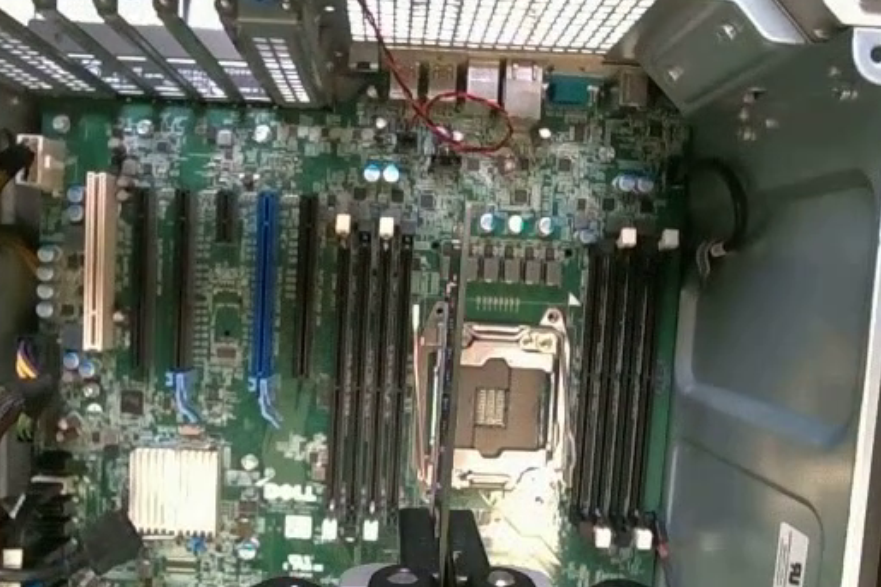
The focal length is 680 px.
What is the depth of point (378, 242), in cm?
33.3
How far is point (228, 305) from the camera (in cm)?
34.1
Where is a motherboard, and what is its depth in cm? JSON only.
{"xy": [300, 307], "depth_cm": 33.0}
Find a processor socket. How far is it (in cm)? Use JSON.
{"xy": [512, 382], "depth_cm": 34.1}
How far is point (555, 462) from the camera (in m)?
0.343
